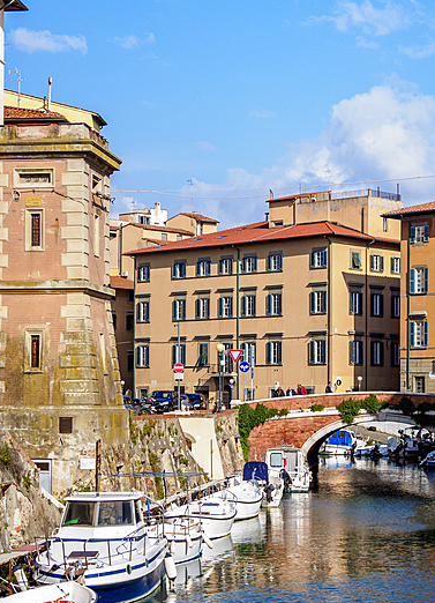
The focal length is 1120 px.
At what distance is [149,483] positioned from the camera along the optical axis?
1940 inches

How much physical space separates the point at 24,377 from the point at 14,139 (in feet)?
31.5

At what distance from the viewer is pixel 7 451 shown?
39.0 meters

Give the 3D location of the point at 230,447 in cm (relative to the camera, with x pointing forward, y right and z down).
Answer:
(6810, 78, 886)

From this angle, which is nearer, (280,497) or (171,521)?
(171,521)

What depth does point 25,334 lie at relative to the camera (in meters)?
45.0

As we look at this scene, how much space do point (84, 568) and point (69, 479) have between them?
36.4 ft

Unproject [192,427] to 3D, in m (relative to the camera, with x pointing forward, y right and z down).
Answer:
(62.41, -1.40, 7.02)

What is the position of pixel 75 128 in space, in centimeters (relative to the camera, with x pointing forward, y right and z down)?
(4503, -568, -692)

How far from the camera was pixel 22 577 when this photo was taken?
32947 millimetres

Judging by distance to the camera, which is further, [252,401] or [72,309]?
[252,401]

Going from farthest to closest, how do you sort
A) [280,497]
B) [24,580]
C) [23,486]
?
[280,497]
[23,486]
[24,580]

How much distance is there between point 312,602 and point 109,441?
12.9m

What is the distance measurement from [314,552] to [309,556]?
35.6 inches

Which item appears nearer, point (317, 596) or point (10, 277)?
point (317, 596)

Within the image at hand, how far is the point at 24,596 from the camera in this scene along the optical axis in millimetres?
28435

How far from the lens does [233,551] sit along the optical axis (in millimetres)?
47071

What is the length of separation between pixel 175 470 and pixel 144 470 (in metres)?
5.49

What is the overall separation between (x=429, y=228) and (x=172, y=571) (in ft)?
149

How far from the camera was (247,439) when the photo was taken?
71168 mm

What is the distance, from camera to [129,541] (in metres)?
35.0

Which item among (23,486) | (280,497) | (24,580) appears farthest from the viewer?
(280,497)

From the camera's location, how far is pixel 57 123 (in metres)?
45.4
